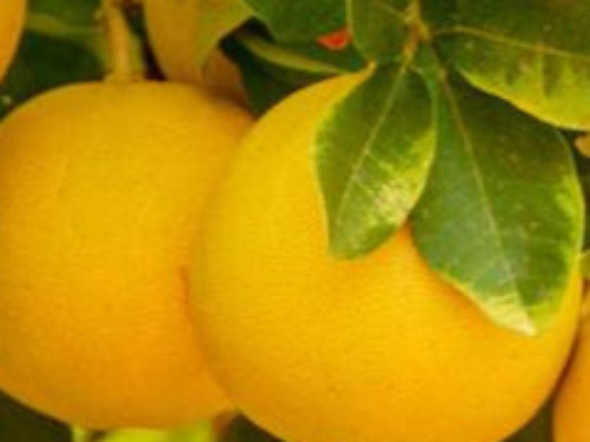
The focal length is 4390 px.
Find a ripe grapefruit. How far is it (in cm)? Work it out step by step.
Position in the image: (349, 319)
Endpoints: (211, 206), (502, 438)
Size in the image = √((502 − 211)² + (438 − 206)²) = 372 px
Physical size ≈ 10.7 cm
Distance = focal length × physical size ÷ size in the image = 4390 × 10.7 ÷ 372 = 126.3 cm
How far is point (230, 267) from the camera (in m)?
1.270
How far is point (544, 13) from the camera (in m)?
1.275
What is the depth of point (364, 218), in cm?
124.3
